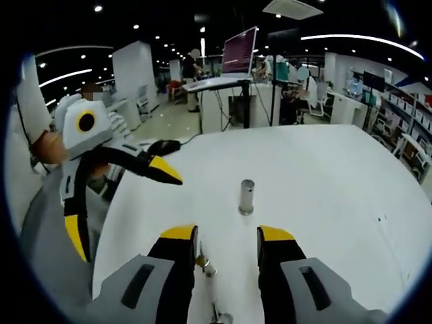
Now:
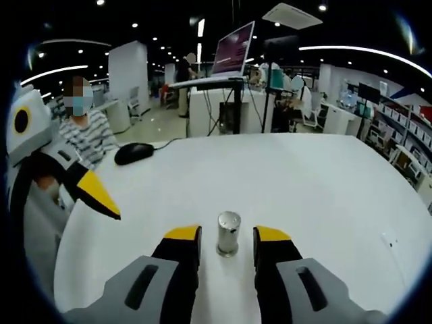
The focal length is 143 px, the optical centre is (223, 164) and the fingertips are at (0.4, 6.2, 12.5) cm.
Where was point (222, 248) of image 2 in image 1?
[242, 208]
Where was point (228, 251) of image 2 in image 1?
[246, 210]
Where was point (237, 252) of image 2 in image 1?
[253, 213]
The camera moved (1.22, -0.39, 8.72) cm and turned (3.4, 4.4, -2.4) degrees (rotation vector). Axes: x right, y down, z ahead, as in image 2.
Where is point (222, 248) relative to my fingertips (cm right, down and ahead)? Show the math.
In image 1: (242, 208)
Lens distortion: too large to triangulate
Estimated depth ≈ 13.4 cm
Right of the camera ≈ -0.1 cm
Down from the camera ≈ 9.0 cm
From the fingertips = (right, down, depth) - fingertips = (-0.1, 9.0, 13.4) - (0.4, 6.2, 12.5) = (-0.5, 2.8, 0.9) cm
Between the fingers? no
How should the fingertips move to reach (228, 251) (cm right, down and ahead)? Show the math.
In image 1: (246, 210)
Lens distortion: too large to triangulate
Estimated depth ≈ 13.7 cm
Right of the camera ≈ 0.5 cm
Down from the camera ≈ 9.6 cm
From the fingertips = (right, down, depth) - fingertips = (0.5, 9.6, 13.7) - (0.4, 6.2, 12.5) = (0.1, 3.4, 1.2) cm
Between the fingers? no
